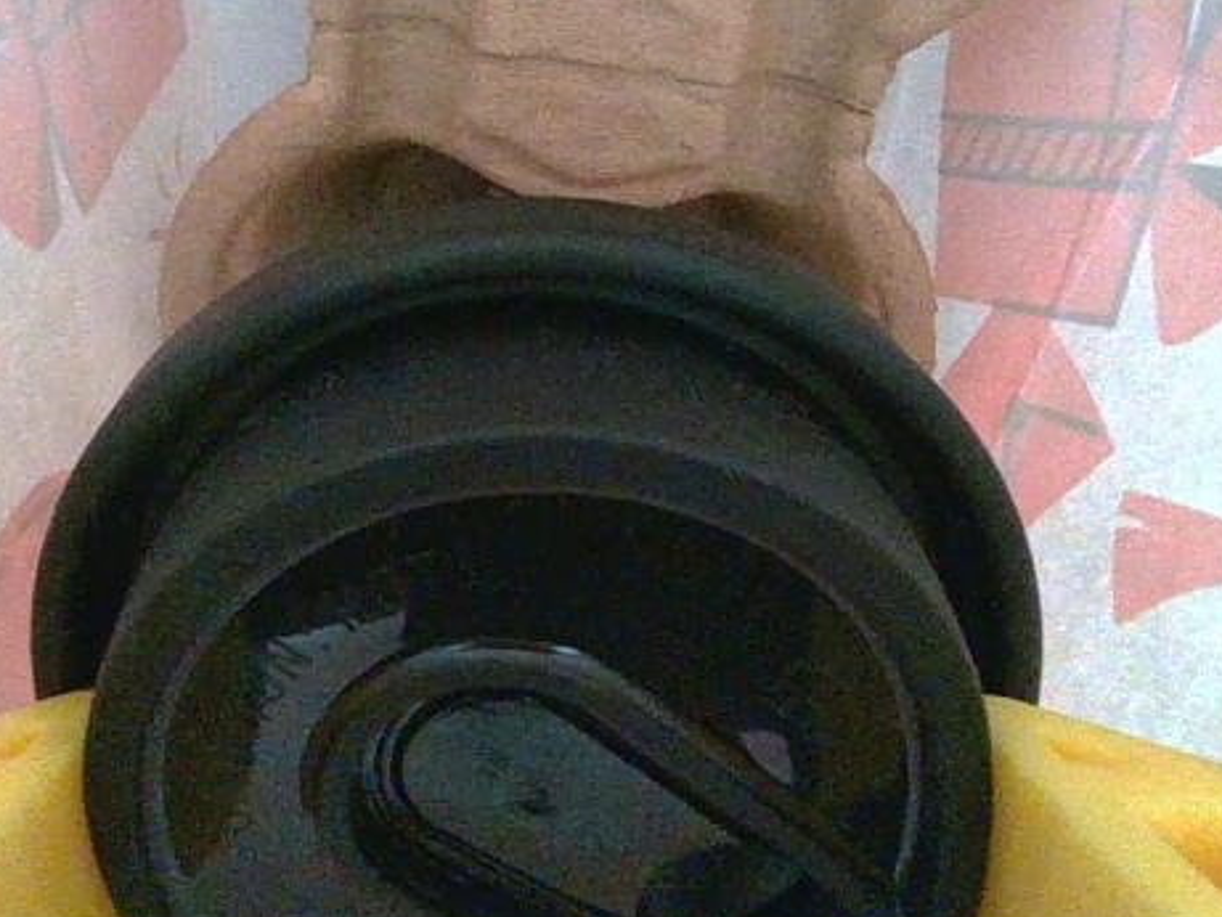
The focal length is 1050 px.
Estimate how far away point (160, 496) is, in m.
0.089
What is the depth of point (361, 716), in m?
0.078
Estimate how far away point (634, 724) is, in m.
0.077
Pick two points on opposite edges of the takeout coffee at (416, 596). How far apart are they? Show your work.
Real size ≈ 8.8 cm
Edge pixels: (51, 596), (1037, 596)
Size in the image = 1037 - 51 = 986 px
